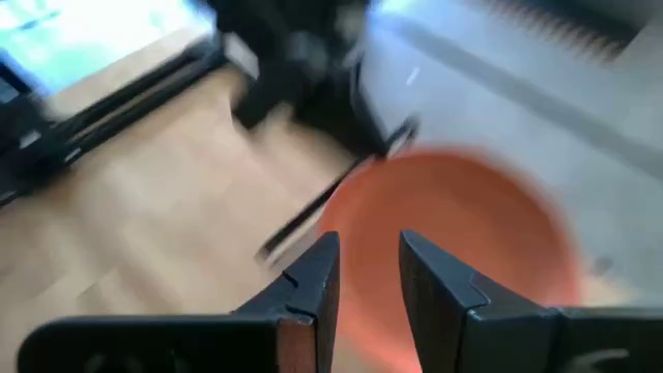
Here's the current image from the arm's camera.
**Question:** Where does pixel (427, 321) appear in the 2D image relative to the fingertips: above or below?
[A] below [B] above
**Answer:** [A]

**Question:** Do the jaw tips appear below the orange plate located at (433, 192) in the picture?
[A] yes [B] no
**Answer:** [A]

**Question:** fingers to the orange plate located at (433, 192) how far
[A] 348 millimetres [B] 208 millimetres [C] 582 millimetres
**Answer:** [B]

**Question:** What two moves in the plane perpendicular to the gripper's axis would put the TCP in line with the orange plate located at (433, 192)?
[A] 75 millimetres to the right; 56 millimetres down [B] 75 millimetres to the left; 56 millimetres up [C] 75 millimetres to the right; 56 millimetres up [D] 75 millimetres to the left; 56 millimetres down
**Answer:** [A]

